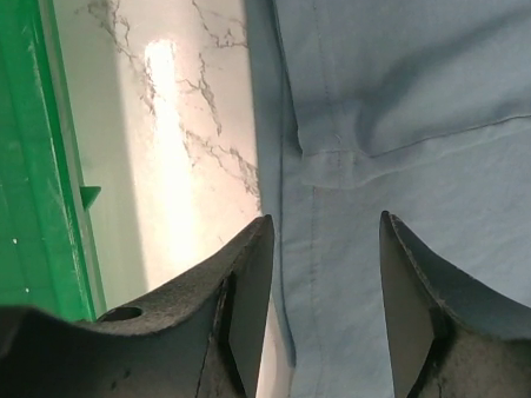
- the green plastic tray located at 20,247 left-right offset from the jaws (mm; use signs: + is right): -141
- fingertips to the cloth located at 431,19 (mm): 122
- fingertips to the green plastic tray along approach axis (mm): 26
